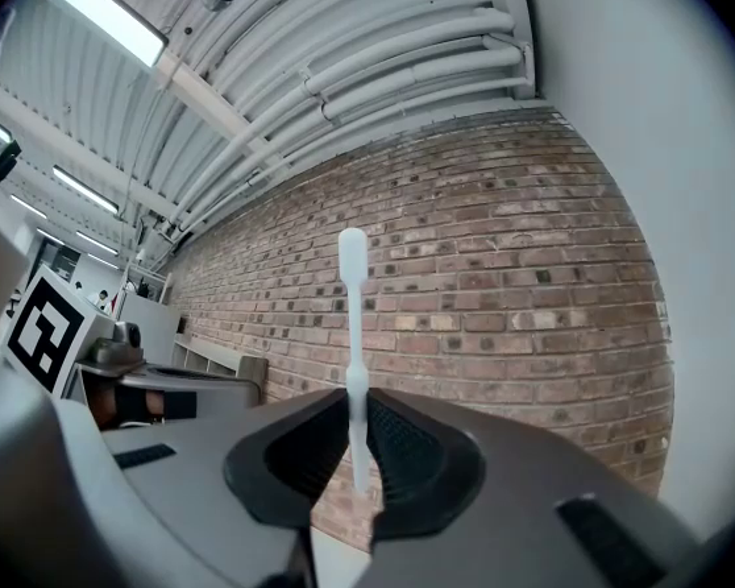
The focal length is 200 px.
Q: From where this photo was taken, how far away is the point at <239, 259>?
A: It's 1.179 meters away.
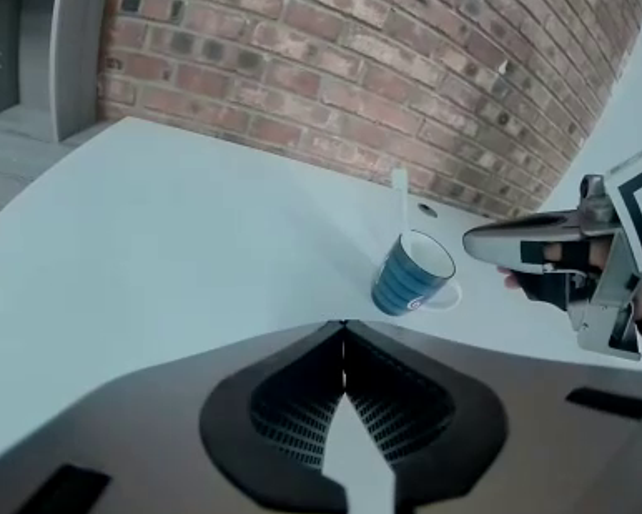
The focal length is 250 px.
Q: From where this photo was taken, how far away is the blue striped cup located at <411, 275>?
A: It's 0.255 meters away.
